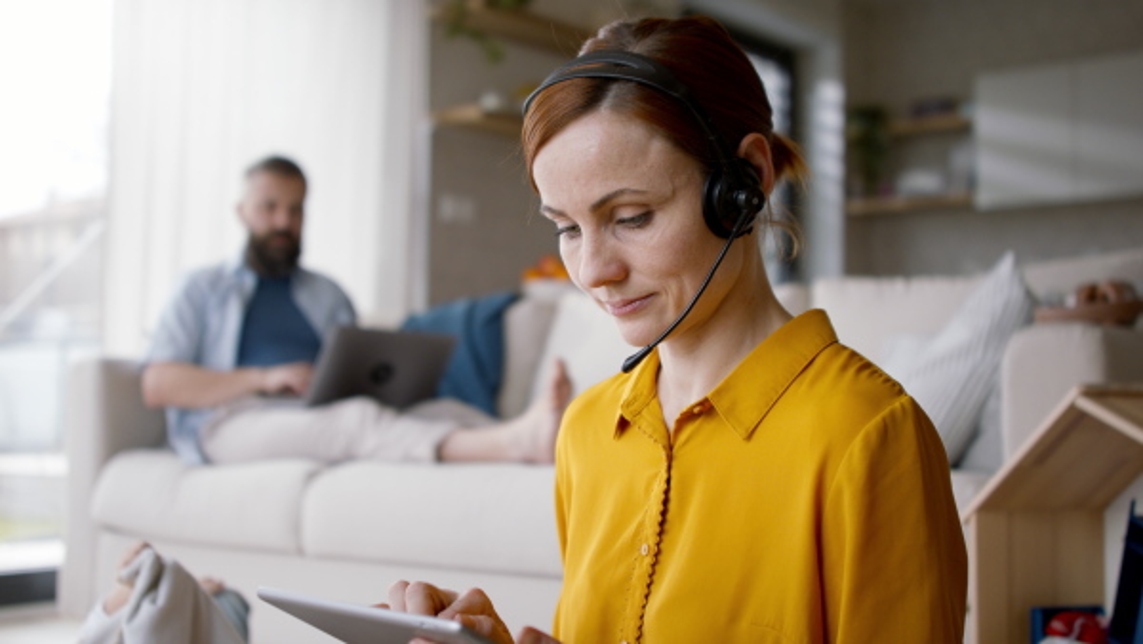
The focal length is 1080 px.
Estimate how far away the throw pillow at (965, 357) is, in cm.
182.8
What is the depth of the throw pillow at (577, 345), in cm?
281.6
